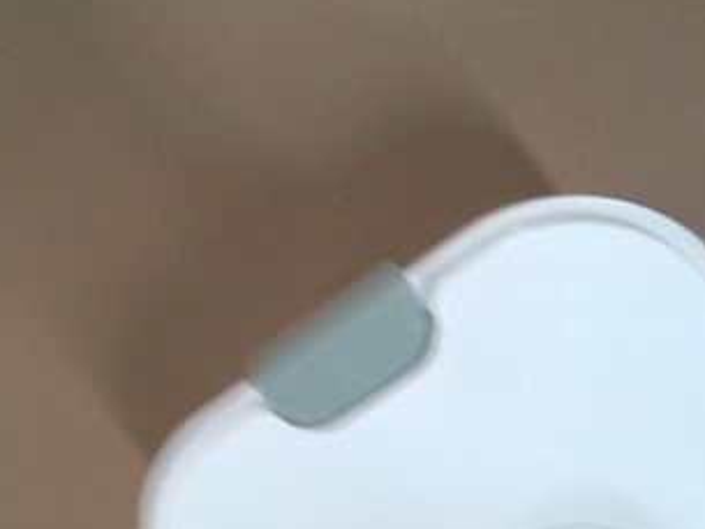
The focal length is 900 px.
Q: At what distance from the camera does the spot at <336, 15> appear (mm)?
A: 454
Q: Point to the lid. Write "skip" for anything that's not in the picture.
A: <662, 426>
